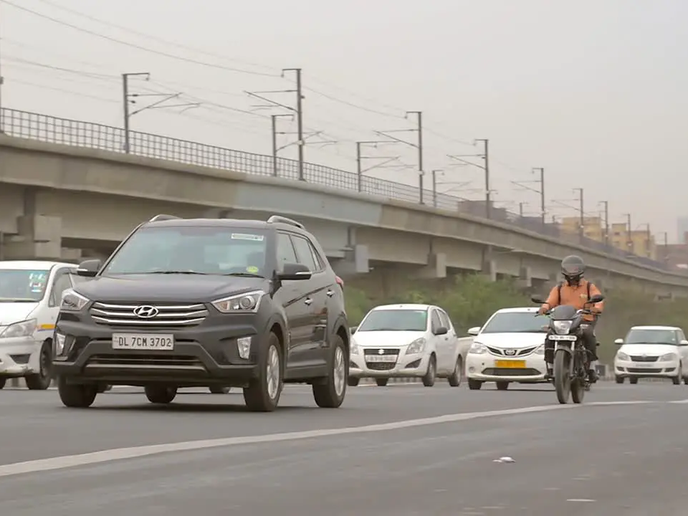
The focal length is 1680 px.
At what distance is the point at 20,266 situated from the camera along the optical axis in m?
24.9

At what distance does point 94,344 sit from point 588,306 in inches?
308

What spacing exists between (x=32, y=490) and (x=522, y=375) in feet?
74.2

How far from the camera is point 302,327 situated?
1673 cm

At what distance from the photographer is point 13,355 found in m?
23.5

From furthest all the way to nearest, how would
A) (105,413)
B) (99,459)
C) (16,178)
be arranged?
(16,178) → (105,413) → (99,459)

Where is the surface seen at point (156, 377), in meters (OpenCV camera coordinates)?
(-1.68, 1.07, 15.05)

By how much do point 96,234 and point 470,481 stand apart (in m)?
41.9

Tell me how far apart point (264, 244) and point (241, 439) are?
4.76 metres

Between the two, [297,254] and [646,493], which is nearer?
[646,493]

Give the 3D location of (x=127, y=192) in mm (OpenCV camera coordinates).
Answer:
(-6592, -2001, 51341)

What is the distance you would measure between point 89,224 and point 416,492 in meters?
42.3

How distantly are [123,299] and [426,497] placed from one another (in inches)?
283

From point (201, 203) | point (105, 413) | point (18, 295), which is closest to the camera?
point (105, 413)

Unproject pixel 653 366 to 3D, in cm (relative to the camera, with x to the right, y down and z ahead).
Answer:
(850, 299, 4628)

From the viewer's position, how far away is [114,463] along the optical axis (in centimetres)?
977

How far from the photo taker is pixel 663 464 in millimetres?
10806

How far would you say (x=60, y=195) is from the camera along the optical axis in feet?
160

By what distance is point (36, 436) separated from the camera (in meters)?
11.8

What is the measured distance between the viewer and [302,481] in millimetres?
9078

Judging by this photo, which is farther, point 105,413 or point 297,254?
point 297,254

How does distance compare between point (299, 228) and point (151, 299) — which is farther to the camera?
point (299, 228)

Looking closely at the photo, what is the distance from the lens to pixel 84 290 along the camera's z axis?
50.6 feet
